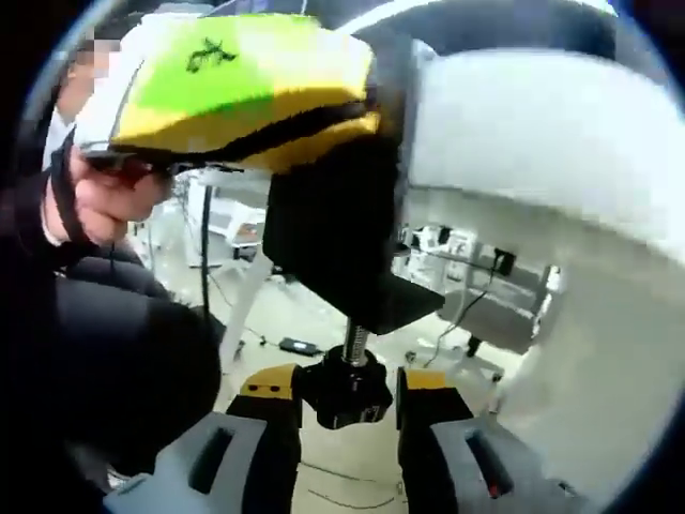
Operator: Please report the distance between the lens and the point at (392, 89).
Robot: 28 millimetres
Operator: Say which is more distant from the camera: the point at (343, 446) or the point at (393, 423).
Robot: the point at (393, 423)
Operator: What's the camera depth reading for the point at (288, 372)?
Robot: 86 millimetres
Operator: What's the straight distance from the point at (288, 372) over to the point at (392, 89)?
Robot: 102 millimetres
Operator: Find the distance between the point at (279, 275) and the camera.
Robot: 1856 millimetres
Operator: Is the point at (491, 378) farther from the camera than the point at (238, 268), or is it the other way around?
Robot: the point at (238, 268)
Operator: Between the point at (343, 446) and the point at (238, 268), how far is it?
Robot: 1467 millimetres
